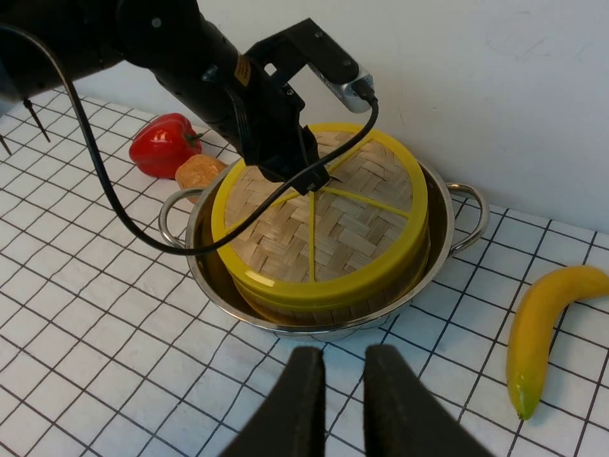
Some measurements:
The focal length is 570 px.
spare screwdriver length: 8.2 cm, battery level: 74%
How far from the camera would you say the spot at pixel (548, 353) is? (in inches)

20.0 inches

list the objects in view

metal pot, bamboo steamer, red pepper, brown lumpy item, banana, gripper, cable

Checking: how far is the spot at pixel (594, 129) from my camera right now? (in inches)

20.9 inches

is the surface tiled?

Yes, it's covered in white tiles with dark lines between them.

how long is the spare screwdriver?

8.2 cm

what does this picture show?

A black robot gripper with a cable is over a white tiled surface holding a metal pot with a bamboo steamer in it, with produce nearby.

